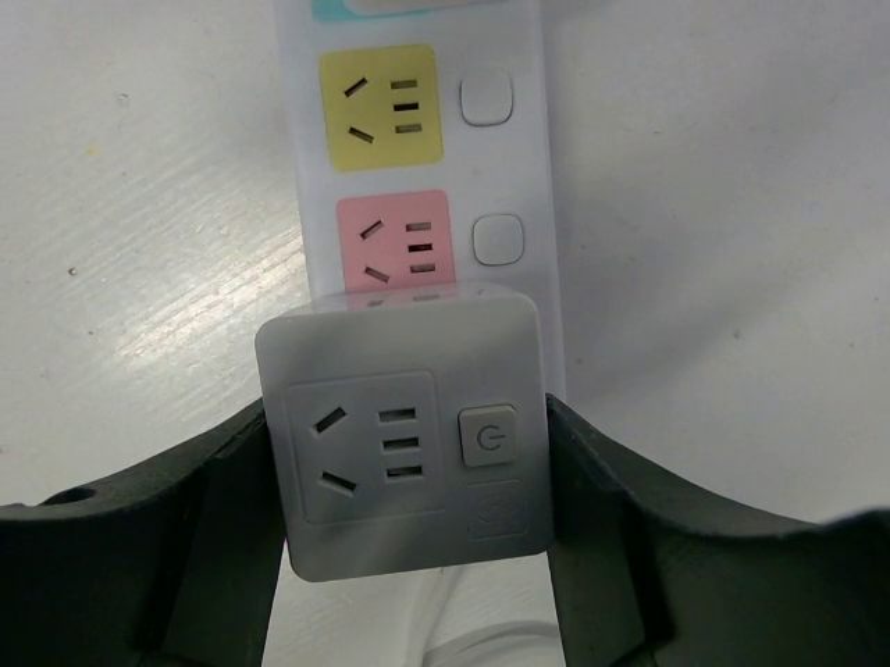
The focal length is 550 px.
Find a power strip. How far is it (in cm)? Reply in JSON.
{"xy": [419, 107], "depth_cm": 16.2}
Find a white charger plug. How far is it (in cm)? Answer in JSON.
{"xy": [406, 413], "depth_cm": 11.3}
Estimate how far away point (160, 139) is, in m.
0.188
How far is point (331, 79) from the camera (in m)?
0.160
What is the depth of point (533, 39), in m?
0.167
